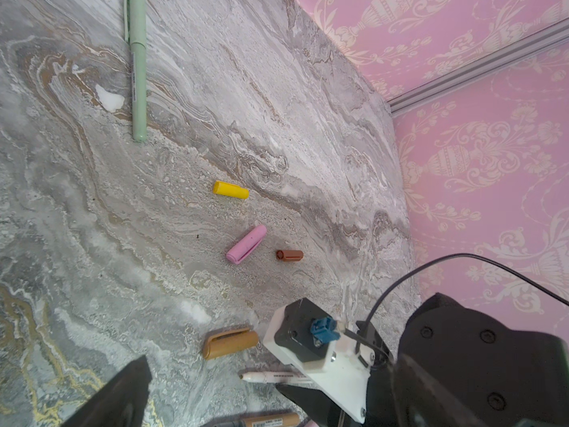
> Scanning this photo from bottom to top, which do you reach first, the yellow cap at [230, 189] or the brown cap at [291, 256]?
the brown cap
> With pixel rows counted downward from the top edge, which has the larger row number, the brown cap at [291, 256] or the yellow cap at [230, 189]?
the brown cap
